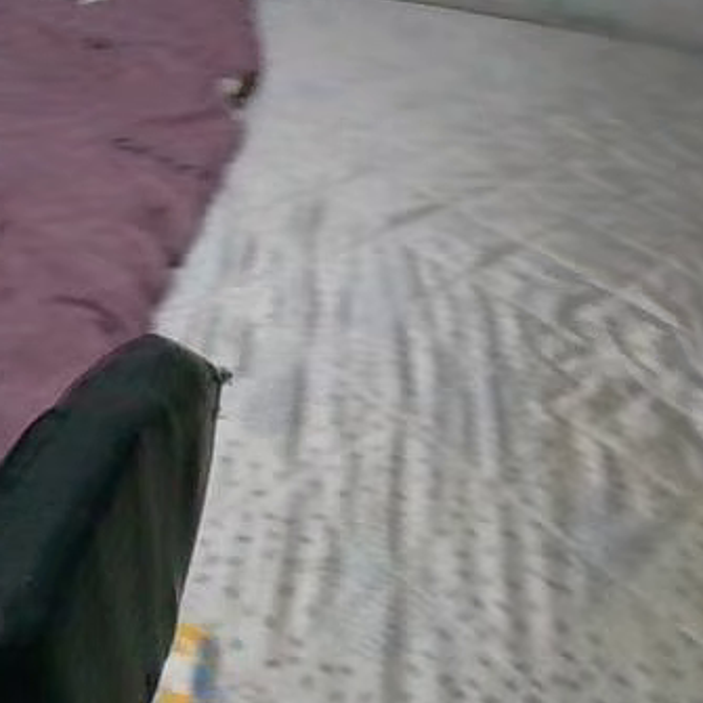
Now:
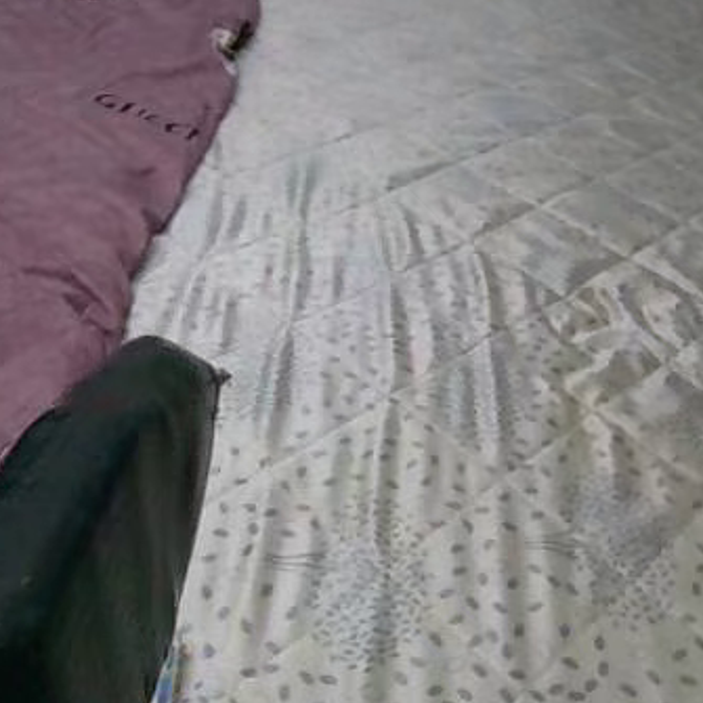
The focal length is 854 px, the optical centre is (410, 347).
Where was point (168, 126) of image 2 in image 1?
[182, 168]
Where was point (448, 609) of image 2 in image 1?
[454, 608]
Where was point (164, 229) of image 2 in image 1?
[181, 263]
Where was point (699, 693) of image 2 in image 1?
[686, 683]
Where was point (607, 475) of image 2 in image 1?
[598, 489]
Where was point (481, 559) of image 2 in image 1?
[484, 563]
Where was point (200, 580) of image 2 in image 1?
[224, 581]
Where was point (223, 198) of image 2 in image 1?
[234, 235]
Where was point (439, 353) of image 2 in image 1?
[440, 378]
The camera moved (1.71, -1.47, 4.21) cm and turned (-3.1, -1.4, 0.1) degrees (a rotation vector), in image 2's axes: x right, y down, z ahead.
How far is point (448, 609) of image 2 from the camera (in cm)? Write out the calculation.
Match in image 1: (454, 608)
Lens distortion: small
With the camera's turn undone = (454, 608) rotated by (3.1, 1.4, -0.1) degrees = (475, 559)
Parallax in y = 559 - 609 = -50 px
Pixels from centre = 559 - 347 = 212 px
Depth = (focal length * move down - pixels from centre * move ahead) / parallax = (854 * (-1.47) - 212 * 4.21) / (-50) = (-1255.38 - 892.52) / (-50) = -2147.9 / (-50) = 43.0 cm
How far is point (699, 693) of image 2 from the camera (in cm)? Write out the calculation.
Match in image 1: (686, 683)
Lens distortion: small
With the camera's turn undone = (686, 683) rotated by (3.1, 1.4, -0.1) degrees = (704, 633)
Parallax in y = 633 - 693 = -60 px
Pixels from centre = 633 - 347 = 286 px
Depth = (focal length * move down - pixels from centre * move ahead) / parallax = (854 * (-1.47) - 286 * 4.21) / (-60) = (-1255.38 - 1204.06) / (-60) = -2459.44 / (-60) = 41.0 cm
